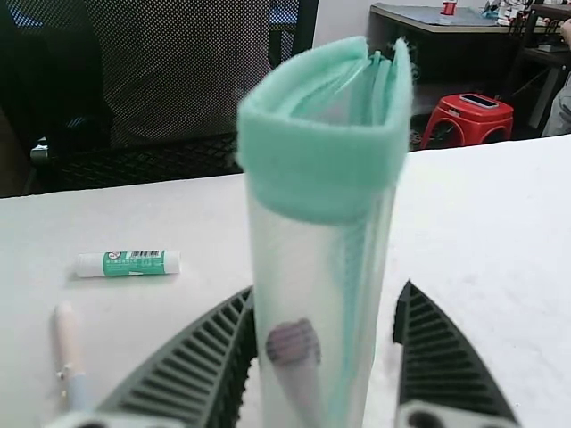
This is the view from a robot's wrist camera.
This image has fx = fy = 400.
depth from camera for point (437, 394) 0.085 m
I need the actual distance from point (437, 394) to point (430, 310), not the on-screen one. 0.031 m
How far does the camera sit from point (513, 254)? 0.410 m
I'd like the distance from the camera to point (430, 310). 0.113 m
What is the direct line distance between point (513, 254) and point (153, 398)? 0.419 m
From this vantage point, how far off is point (153, 398)? 0.085 m
Between point (133, 362) and point (464, 292), which is at greater depth? Point (464, 292)
